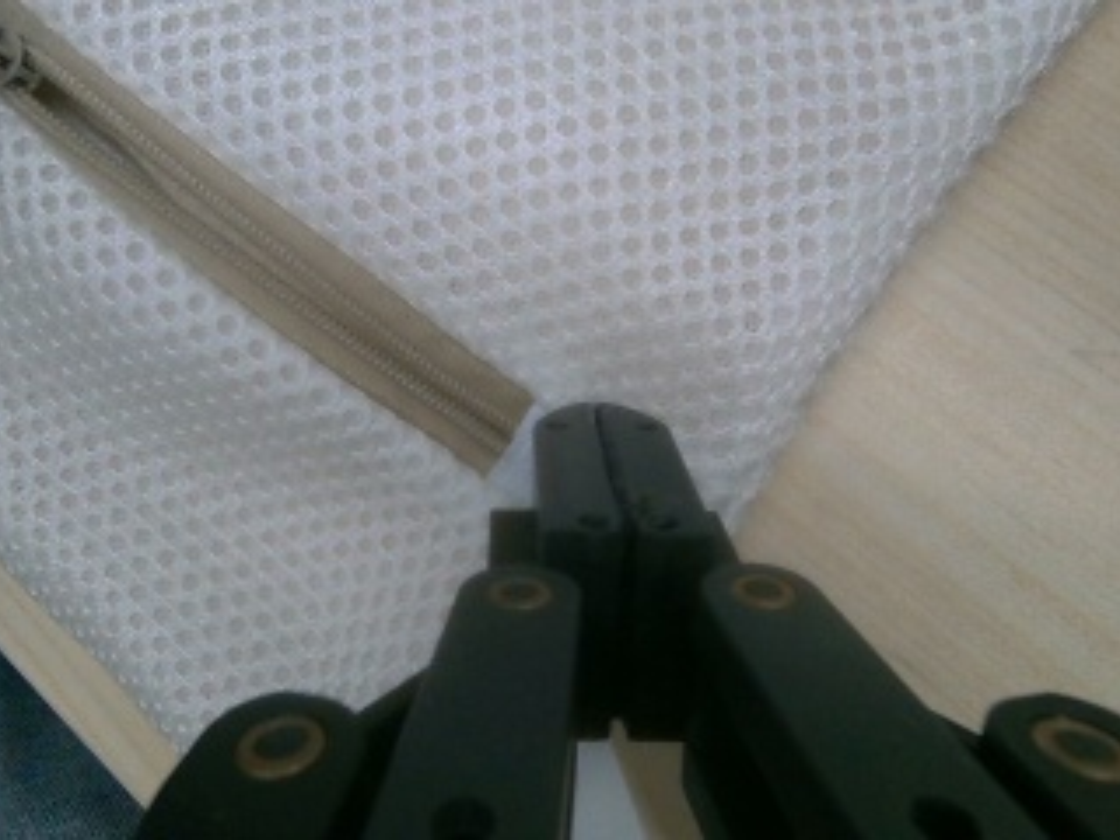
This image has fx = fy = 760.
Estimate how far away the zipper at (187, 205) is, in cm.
10.9
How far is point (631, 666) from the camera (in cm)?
6.8
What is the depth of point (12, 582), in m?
0.124
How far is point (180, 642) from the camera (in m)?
0.113
